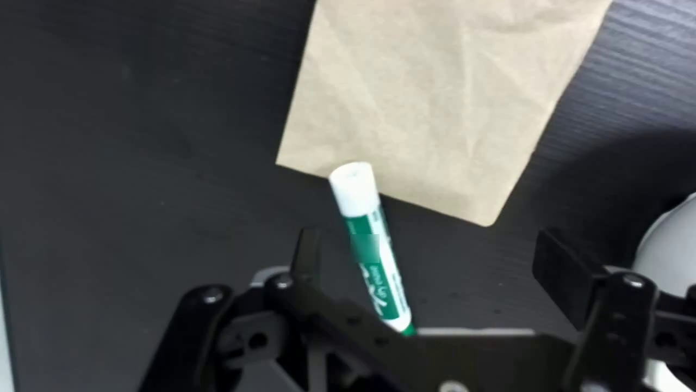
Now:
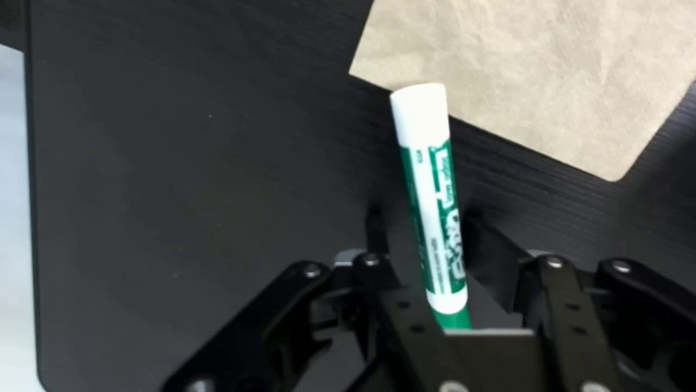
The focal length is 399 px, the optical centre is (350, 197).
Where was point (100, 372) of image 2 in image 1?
out of view
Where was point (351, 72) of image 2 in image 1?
[277, 162]
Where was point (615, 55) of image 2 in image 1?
[476, 139]
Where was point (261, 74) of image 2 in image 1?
[201, 167]
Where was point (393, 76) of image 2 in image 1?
[312, 163]
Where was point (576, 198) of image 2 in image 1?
[465, 236]
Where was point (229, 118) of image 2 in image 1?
[176, 202]
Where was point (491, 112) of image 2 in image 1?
[391, 184]
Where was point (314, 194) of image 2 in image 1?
[257, 254]
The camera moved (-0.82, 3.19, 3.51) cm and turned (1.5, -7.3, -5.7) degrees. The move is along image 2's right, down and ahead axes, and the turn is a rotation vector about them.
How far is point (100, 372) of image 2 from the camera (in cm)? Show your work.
Match in image 1: out of view, so can't triangulate
Estimated depth ≈ 24.1 cm
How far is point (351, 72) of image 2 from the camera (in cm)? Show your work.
Match in image 1: (277, 162)
Lens distortion: small
With the camera's turn undone = (277, 162) rotated by (-1.5, 7.3, 5.7) degrees = (332, 168)
Disparity in y = 168 - 72 = 96 px
Pixels from centre = 168 - 197 = -29 px
Depth = (focal length × move down - pixels from centre × move ahead) / disparity = (399 × 3.19 - (-29) × 3.51) / 96 = (1272.81 - (-101.79)) / 96 = 1374.6 / 96 = 14.3 cm
